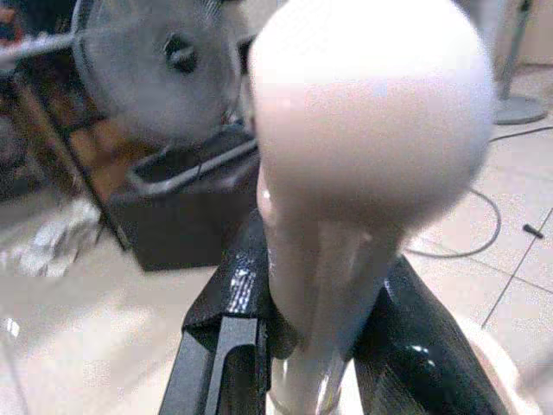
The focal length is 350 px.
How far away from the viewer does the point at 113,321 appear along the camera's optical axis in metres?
0.917

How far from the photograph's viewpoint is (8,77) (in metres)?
0.952

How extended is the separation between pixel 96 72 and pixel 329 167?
817 mm

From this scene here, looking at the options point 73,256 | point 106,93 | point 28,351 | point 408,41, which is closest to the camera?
point 408,41

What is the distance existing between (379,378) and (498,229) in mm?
1125

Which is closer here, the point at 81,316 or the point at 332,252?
the point at 332,252

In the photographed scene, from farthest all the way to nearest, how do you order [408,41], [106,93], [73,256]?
1. [73,256]
2. [106,93]
3. [408,41]

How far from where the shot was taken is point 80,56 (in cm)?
70.3

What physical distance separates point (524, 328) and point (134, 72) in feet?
3.388

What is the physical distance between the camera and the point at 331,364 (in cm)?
7.1

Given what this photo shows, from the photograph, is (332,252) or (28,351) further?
(28,351)

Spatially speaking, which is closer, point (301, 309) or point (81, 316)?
point (301, 309)

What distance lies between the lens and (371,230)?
0.056 m

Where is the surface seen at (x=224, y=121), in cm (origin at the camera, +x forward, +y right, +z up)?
(99.1, -16.0, 24.5)

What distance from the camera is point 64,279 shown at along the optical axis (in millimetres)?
1064

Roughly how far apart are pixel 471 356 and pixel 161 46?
2.934ft

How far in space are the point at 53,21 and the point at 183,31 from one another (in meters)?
0.409

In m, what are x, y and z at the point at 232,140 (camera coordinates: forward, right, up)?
(1.018, -0.139, 0.196)

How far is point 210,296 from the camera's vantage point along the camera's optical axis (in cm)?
6.4

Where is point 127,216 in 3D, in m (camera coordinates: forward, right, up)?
(0.917, -0.402, -0.022)

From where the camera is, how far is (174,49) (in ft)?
2.696

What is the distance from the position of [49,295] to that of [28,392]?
0.292 metres

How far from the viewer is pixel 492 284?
0.874 m
